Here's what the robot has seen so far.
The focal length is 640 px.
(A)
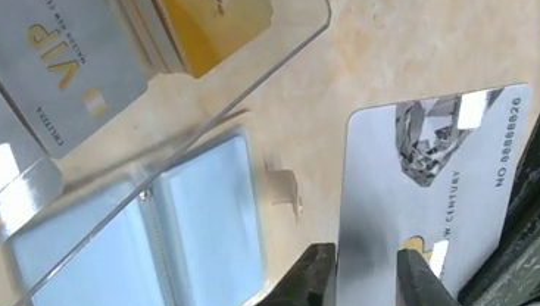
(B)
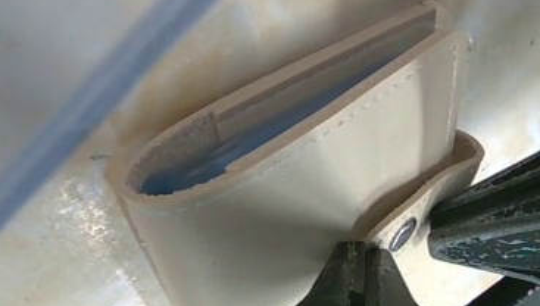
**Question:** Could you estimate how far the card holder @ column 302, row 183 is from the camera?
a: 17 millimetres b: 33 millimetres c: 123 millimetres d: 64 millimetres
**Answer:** c

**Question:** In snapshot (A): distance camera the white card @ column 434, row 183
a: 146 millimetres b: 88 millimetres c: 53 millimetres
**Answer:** a

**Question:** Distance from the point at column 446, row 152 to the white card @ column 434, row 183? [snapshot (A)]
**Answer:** 8 millimetres

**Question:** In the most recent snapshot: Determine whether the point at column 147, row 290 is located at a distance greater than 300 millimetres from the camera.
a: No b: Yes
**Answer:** a

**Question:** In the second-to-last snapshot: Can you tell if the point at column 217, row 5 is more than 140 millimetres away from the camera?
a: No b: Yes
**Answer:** b

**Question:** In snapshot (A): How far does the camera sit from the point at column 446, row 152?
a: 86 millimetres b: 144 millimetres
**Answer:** b

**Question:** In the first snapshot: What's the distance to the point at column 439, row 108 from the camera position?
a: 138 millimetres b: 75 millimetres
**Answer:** a

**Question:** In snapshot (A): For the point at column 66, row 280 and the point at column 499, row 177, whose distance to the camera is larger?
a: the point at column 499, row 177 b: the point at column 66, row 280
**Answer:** b

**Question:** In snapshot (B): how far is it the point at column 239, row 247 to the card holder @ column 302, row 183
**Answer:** 18 millimetres

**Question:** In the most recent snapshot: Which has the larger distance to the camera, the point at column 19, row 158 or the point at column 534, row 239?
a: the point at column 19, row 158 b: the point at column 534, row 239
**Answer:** b

